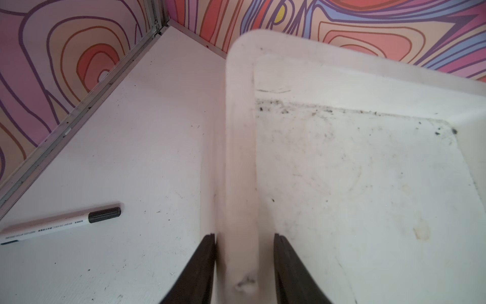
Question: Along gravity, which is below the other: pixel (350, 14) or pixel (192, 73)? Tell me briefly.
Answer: The one that's lower is pixel (192, 73).

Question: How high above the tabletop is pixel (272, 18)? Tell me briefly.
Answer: Relative to the tabletop, the height of pixel (272, 18) is 0.113 m.

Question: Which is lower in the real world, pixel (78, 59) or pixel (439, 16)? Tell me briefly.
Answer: Of pixel (78, 59) and pixel (439, 16), pixel (78, 59) is lower.

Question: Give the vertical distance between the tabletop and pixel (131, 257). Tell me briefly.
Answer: Pixel (131, 257) is 0.000 m above the tabletop.

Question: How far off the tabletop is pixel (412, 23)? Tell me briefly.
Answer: Pixel (412, 23) is 0.220 m above the tabletop.

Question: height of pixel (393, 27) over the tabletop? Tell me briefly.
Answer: Pixel (393, 27) is 0.204 m above the tabletop.

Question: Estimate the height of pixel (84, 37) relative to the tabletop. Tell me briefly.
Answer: Relative to the tabletop, the height of pixel (84, 37) is 0.042 m.

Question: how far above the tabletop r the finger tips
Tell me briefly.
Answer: The tool tip's height over the tabletop is 0.238 m.

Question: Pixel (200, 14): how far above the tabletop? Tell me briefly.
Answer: Relative to the tabletop, the height of pixel (200, 14) is 0.037 m.

